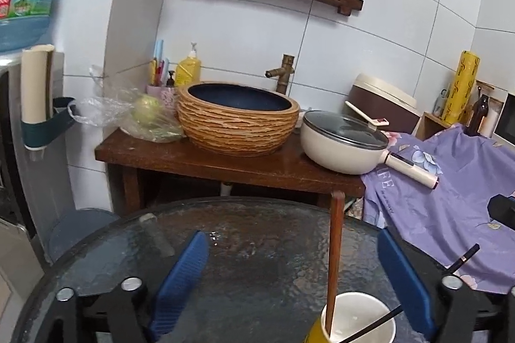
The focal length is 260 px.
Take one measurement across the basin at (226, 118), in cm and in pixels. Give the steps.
Physical size ≈ 33.5 cm
Edges: (177, 108), (292, 130)
Apparent size = √((292 − 177)² + (130 − 108)²) = 117 px
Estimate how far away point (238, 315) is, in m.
0.303
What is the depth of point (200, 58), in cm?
93.5
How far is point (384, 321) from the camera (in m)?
0.222
